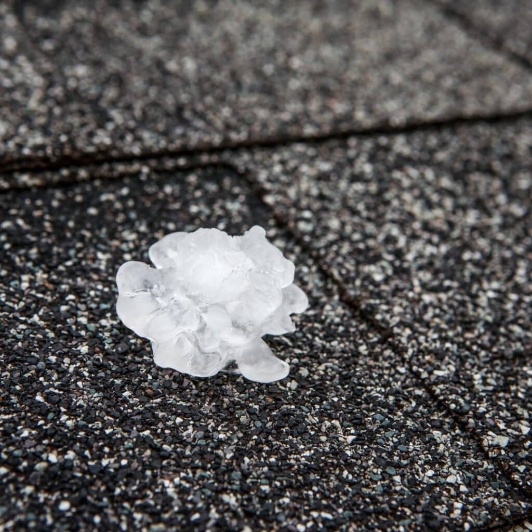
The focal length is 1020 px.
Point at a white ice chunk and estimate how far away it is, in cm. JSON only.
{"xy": [212, 302], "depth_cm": 24.1}
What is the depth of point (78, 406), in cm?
23.1
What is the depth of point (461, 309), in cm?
27.4
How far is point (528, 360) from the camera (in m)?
0.26
